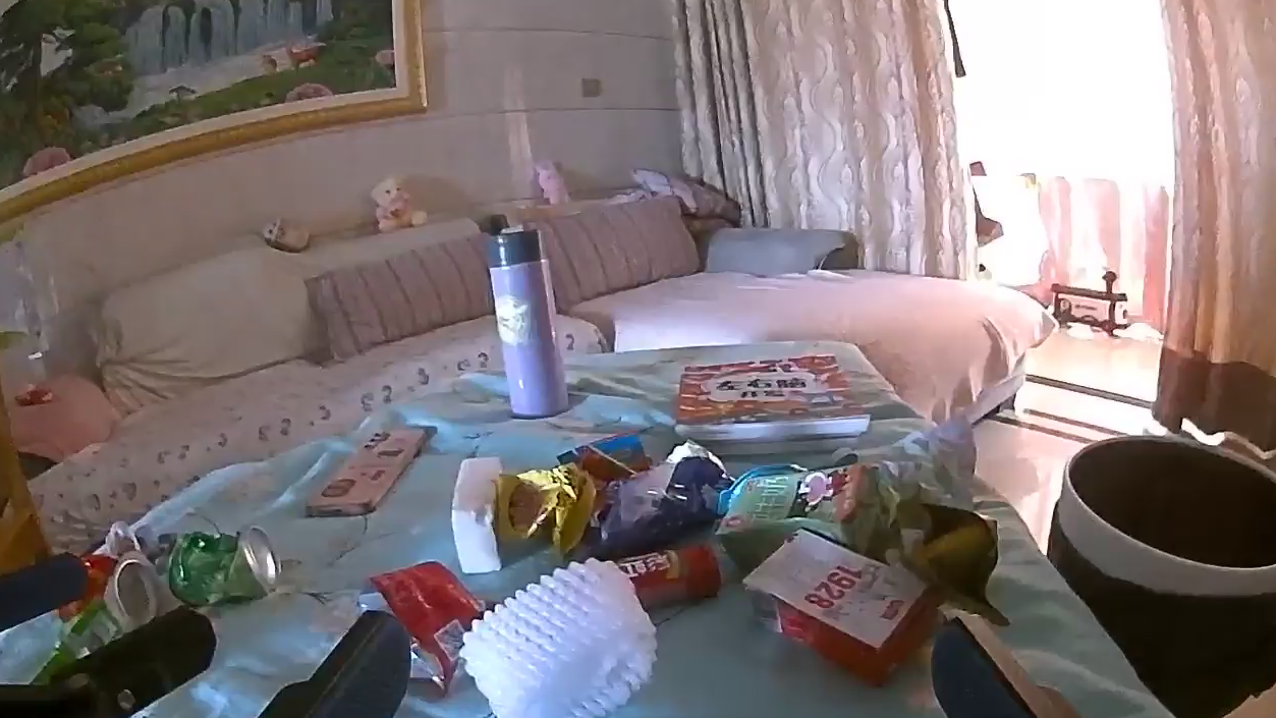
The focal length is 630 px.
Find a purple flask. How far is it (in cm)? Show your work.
Location: (533, 328)
Edge pixels: (512, 228), (540, 417)
Apparent span = √((540 − 512)² + (417 − 228)²) = 191 px
Actual span ≈ 19.4 cm
Depth = focal length × actual span / apparent span = 630 × 19.4 / 191 = 64.0 cm
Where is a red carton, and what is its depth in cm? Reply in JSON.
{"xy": [843, 608], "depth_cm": 26.9}
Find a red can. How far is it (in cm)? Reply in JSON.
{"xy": [670, 572], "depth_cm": 32.8}
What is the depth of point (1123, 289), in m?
2.616
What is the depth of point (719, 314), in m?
1.665
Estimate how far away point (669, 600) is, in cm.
32.8
